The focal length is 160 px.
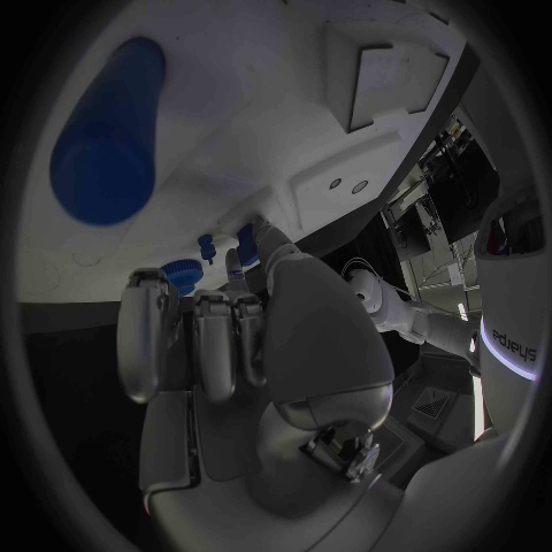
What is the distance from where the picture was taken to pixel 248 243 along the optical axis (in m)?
0.131

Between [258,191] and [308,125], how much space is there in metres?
0.054

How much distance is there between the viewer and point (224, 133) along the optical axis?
0.201ft

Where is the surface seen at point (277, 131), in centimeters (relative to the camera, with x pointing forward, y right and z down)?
(7.2, 0.3, -6.4)

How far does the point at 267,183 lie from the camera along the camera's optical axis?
0.109 meters

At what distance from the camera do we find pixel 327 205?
0.173 metres

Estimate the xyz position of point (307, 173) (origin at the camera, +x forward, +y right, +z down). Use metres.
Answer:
(0.113, 0.029, -0.067)

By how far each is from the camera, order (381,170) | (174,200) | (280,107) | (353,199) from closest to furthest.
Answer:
(280,107)
(174,200)
(381,170)
(353,199)

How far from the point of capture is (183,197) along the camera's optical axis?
0.082m

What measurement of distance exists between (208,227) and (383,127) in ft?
0.546

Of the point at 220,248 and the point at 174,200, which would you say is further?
the point at 220,248

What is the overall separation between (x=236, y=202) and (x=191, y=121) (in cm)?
7.4

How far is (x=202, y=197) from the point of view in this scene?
0.092m

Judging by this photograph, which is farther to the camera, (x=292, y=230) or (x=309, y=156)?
(x=292, y=230)

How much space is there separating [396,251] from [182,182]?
1.521m

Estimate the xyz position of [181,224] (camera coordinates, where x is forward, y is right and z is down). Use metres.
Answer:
(0.103, -0.069, -0.031)

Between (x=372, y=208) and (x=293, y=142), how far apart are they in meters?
0.312

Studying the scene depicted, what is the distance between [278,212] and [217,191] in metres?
0.064

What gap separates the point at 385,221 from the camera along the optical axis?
3.803 ft

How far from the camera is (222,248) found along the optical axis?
17.2cm

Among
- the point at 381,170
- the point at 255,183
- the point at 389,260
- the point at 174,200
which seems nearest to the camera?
the point at 174,200

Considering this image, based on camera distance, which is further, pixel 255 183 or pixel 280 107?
pixel 255 183

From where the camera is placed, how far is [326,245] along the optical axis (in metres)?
0.439
